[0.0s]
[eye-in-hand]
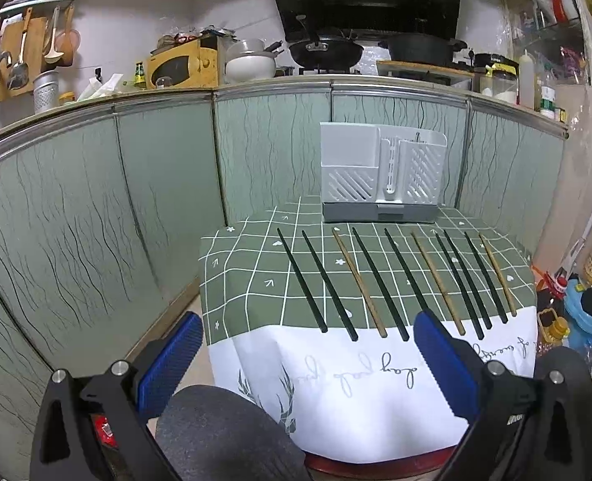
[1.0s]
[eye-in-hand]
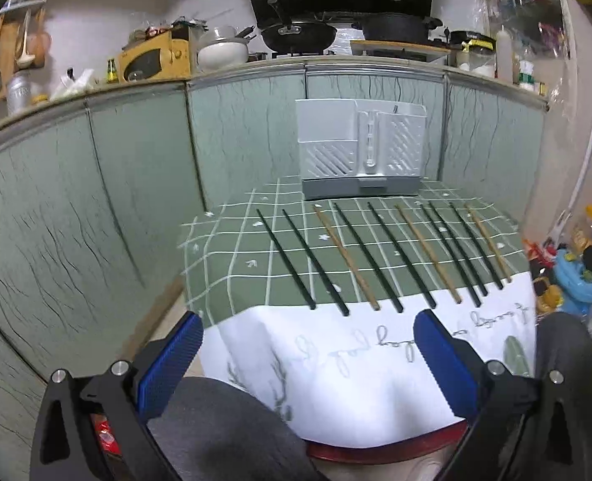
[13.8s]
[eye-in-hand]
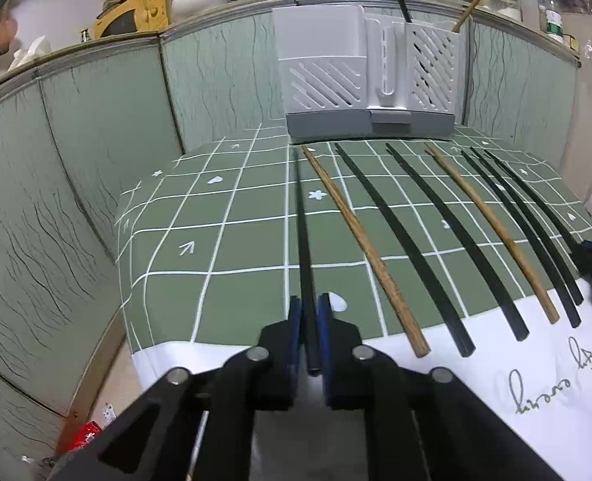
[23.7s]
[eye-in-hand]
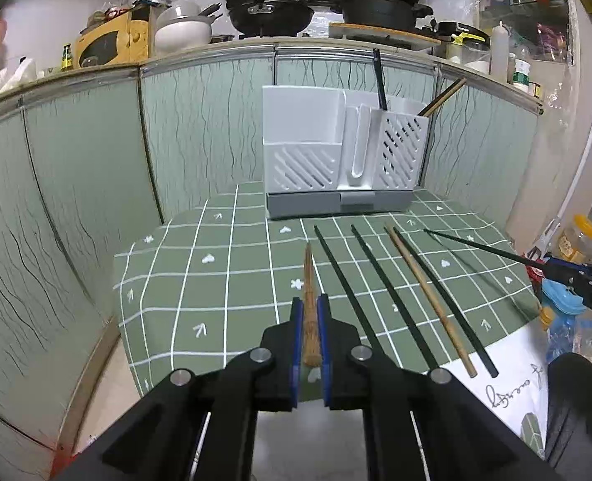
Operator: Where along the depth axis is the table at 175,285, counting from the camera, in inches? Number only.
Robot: 9.9
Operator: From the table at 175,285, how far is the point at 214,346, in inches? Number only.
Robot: 3.6
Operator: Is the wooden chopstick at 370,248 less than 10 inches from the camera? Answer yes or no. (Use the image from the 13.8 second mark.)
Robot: Yes
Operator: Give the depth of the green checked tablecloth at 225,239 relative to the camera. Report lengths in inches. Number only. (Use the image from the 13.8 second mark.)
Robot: 6.9
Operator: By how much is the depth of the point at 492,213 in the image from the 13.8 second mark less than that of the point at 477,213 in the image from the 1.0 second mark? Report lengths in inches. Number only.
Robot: 9.5
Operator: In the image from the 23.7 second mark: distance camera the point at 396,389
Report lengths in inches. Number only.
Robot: 2.4
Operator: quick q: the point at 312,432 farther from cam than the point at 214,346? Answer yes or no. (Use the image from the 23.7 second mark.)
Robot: No
